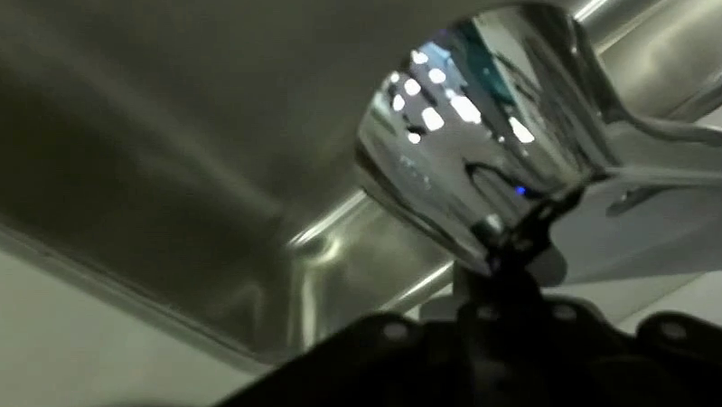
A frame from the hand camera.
The picture puts the spout seen at (548, 124) at a depth of 0.138 metres.
Relative to the camera, the point at (217, 123) sits at a depth of 0.479 metres.
As for the point at (580, 134) and the point at (165, 140), the farther away is the point at (165, 140).
The front-to-back separation from the point at (70, 261) back to the point at (271, 276) is 0.113 metres.
The point at (542, 54) sits 0.139 metres from the camera.
